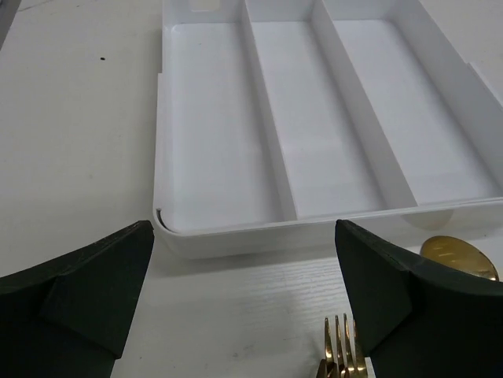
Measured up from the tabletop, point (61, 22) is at 0.0 in.
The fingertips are 2.4 in off the tabletop.
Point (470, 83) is 1.1 in above the tabletop.
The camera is 7.8 in above the tabletop.
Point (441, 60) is 0.7 in above the tabletop.
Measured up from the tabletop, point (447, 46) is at 1.2 in.
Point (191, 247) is 0.9 in above the tabletop.
